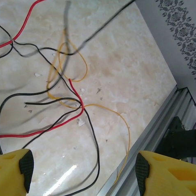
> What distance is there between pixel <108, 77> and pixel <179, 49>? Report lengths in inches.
16.4 inches.
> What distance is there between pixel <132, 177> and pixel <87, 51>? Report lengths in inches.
9.8 inches.
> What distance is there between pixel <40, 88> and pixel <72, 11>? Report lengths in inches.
7.5 inches.
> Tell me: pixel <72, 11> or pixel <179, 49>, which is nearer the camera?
Pixel <72, 11>.
